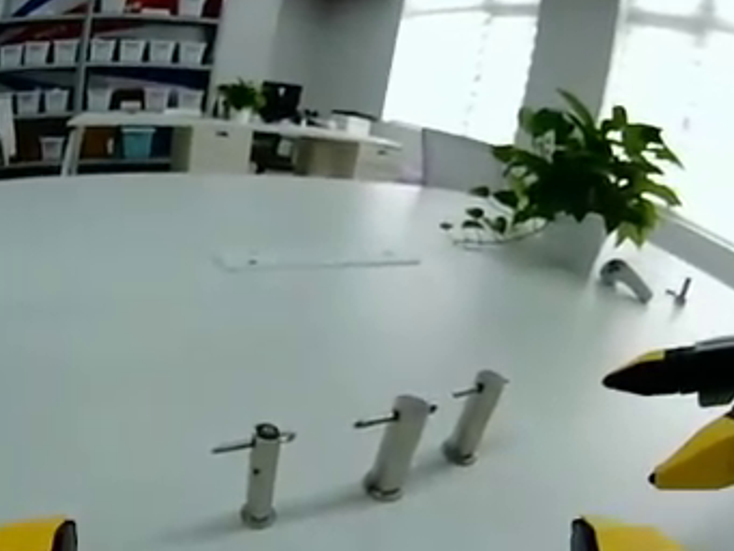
How much distance separates the camera from the pins at (390, 448)? Reply in plain English.
Relative to the camera, the pins at (390, 448) sits at a depth of 23.3 cm.

Measure how far the spot at (601, 171) and the spot at (642, 177) are from each other. Reply in plain English.
The spot at (642, 177) lies at a distance from the spot at (601, 171) of about 8.9 cm.

Depth of the spot at (605, 26) minus depth of the spot at (601, 171)? Reply in plain English.
The range offset of the spot at (605, 26) beyond the spot at (601, 171) is 150.6 cm.

What is the direct line distance between the spot at (605, 26) and the pins at (390, 448)? Reply in plain English.
A straight line from the spot at (605, 26) to the pins at (390, 448) would be 304.7 cm long.

Compare the depth of the spot at (304, 491) and the spot at (171, 502); which is closer to the camera? Reply in plain English.
Looking at the spot at (304, 491) and the spot at (171, 502), what sits nearer the lens is the spot at (171, 502).

the spot at (642, 177) or the spot at (259, 100) nearer to camera
Reply in plain English.
When the spot at (642, 177) and the spot at (259, 100) are compared by distance to the camera, the closer is the spot at (642, 177).

Is the spot at (332, 95) more distant from the camera than 1000 cm?
No

